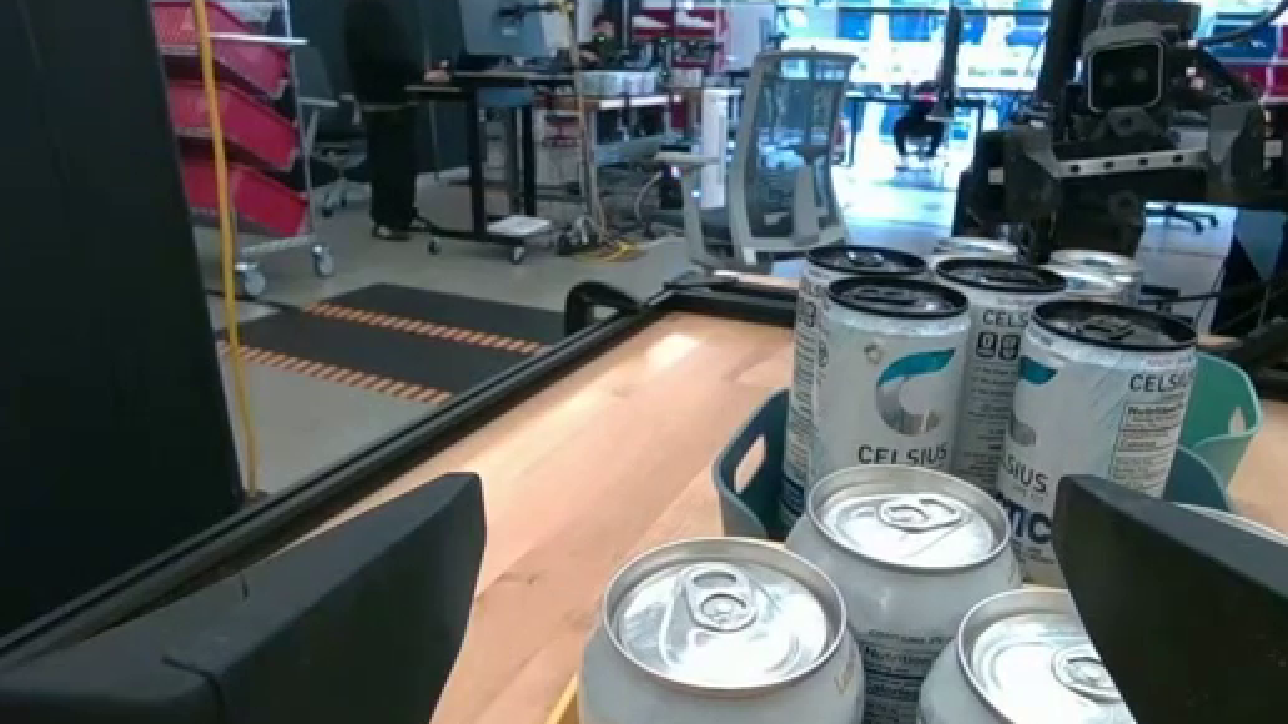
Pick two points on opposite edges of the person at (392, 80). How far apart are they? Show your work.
Physical span: about 43.6 cm
Endpoints: (355, 86), (444, 72)
Span in the image = sqrt((444 - 355)^2 + (86 - 72)^2) = 90 px
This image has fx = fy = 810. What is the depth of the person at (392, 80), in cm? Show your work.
Depth = focal length * physical span / span in the image = 810 * 43.6 / 90 = 392.4 cm
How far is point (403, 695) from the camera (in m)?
0.084
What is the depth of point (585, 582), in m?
0.420
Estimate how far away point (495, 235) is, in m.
4.167
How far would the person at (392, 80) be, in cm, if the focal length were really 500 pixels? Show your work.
Depth = focal length * physical span / span in the image = 500 * 43.6 / 90 = 242.2 cm
